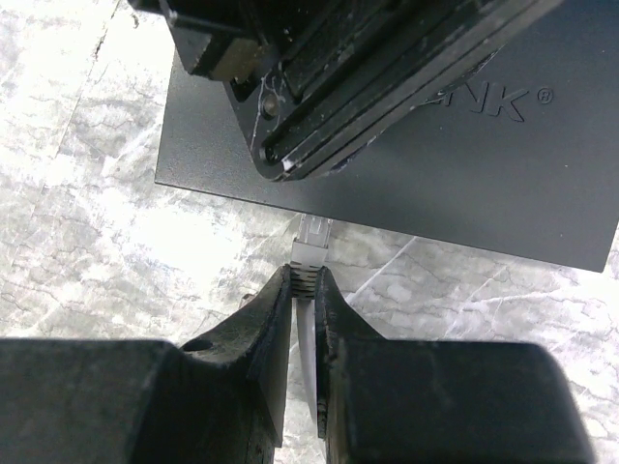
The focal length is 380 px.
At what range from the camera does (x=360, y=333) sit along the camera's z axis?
0.277 ft

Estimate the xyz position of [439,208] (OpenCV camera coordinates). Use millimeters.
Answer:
(42, -7, 129)

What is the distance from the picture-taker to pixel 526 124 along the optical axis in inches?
4.92

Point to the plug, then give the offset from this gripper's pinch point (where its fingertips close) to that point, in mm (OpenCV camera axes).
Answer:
[311,241], offset (3, -14, 3)

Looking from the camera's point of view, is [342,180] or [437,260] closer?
[342,180]

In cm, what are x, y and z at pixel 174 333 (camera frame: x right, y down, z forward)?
(-6.1, 4.5, 16.2)

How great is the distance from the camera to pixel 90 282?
0.160 metres

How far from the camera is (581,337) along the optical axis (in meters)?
0.160

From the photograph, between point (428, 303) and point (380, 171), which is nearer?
point (380, 171)

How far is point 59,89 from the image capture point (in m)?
0.151

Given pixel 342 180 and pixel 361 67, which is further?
pixel 342 180

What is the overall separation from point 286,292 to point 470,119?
0.082 m

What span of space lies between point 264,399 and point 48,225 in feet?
0.448

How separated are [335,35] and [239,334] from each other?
0.062 m

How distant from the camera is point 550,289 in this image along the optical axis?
158 mm

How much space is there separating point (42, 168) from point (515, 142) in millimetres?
182

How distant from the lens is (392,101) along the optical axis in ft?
0.164

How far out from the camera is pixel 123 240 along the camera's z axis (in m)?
0.158
